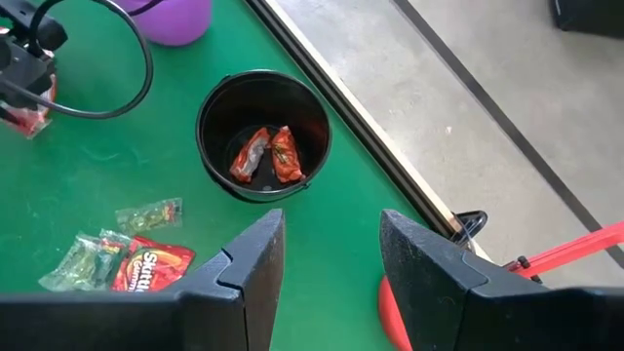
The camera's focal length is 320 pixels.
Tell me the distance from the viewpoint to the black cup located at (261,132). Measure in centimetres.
44.3
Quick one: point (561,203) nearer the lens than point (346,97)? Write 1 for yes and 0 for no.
0
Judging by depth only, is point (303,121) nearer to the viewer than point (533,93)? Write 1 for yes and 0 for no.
1
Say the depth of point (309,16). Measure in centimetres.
153.5
